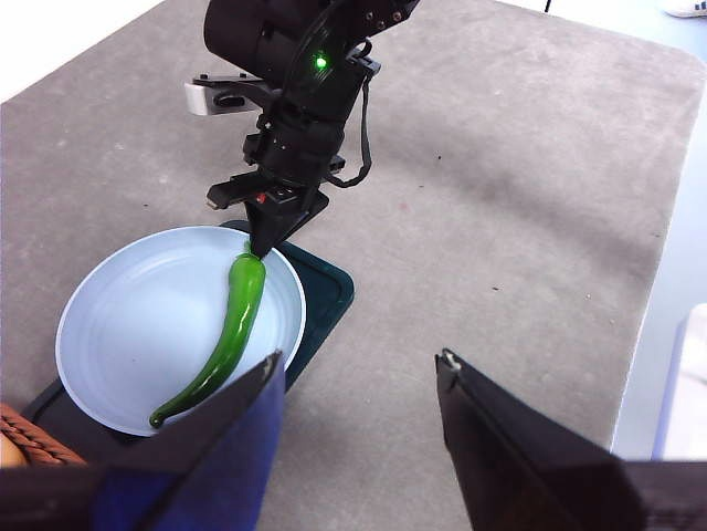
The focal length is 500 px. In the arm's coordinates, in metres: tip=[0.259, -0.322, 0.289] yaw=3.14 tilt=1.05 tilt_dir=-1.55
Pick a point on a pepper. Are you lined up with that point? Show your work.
Pepper: at (229, 339)
Where the gripper would land if lowered vertically: below the picture
Gap right in the picture ≈ -0.117 m
Gap up in the picture ≈ 0.151 m
Picture right, in the arm's axes = (cos(yaw), sin(yaw)) = (cos(3.14), sin(3.14)) = (-1.000, 0.002)
Picture up, in the arm's axes = (-sin(yaw), cos(yaw)) = (-0.002, -1.000)
Move = gap right · picture right + gap up · picture up = -0.117 · (-1.000, 0.002) + 0.151 · (-0.002, -1.000) = (0.117, -0.151) m
Target = tip + move = (0.259, -0.322) + (0.117, -0.151) = (0.376, -0.473) m
Distance to move = √(0.117² + (-0.151)²) = 0.191 m
Lined up (within 0.02 m)? 0.191 ≥ 0.02, so no
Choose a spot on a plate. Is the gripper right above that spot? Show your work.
Plate: at (145, 321)
Where the gripper would land if lowered vertically: below the picture
Gap right in the picture ≈ -0.193 m
Gap up in the picture ≈ 0.173 m
Picture right, in the arm's axes = (cos(yaw), sin(yaw)) = (cos(3.14), sin(3.14)) = (-1.000, 0.002)
Picture up, in the arm's axes = (-sin(yaw), cos(yaw)) = (-0.002, -1.000)
Move = gap right · picture right + gap up · picture up = -0.193 · (-1.000, 0.002) + 0.173 · (-0.002, -1.000) = (0.193, -0.173) m
Target = tip + move = (0.259, -0.322) + (0.193, -0.173) = (0.452, -0.495) m
Distance to move = √(0.193² + (-0.173)²) = 0.259 m
Lined up (within 0.02 m)? 0.259 ≥ 0.02, so no
